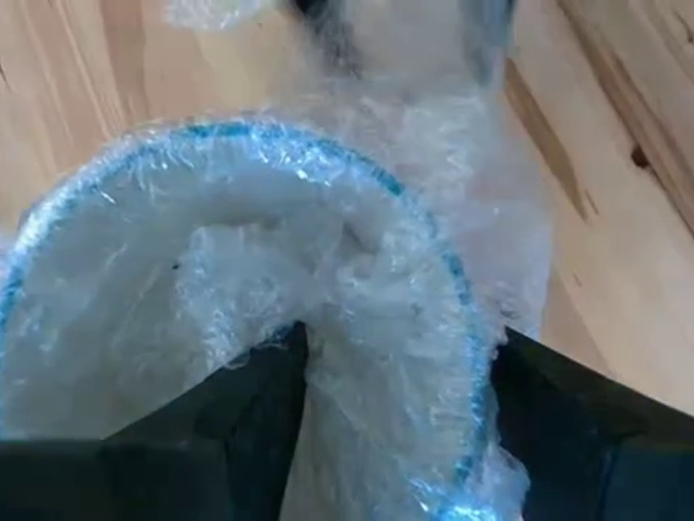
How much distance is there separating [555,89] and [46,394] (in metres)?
0.19

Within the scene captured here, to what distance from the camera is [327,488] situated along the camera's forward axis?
0.10m

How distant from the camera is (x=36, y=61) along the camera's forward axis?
199 mm

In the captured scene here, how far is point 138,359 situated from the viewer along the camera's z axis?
11.2 centimetres

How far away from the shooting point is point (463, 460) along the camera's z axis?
0.09 meters

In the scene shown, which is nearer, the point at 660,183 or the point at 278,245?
the point at 278,245

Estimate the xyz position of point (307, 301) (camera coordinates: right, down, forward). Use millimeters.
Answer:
(-9, 9, 102)

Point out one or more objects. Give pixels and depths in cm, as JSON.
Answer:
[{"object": "mug", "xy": [80, 319], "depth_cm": 10.4}]

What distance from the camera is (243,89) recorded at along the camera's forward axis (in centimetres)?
18.8

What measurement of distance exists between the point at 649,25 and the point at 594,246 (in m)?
0.09

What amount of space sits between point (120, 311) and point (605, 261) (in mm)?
154

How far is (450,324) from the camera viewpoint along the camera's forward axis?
8.9 centimetres

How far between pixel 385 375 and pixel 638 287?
11.5 cm

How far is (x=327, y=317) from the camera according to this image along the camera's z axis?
10.1cm

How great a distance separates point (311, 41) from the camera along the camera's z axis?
18.9 centimetres

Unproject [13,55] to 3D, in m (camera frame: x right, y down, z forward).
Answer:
(-0.142, -0.087, 0.201)

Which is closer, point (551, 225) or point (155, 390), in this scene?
point (155, 390)
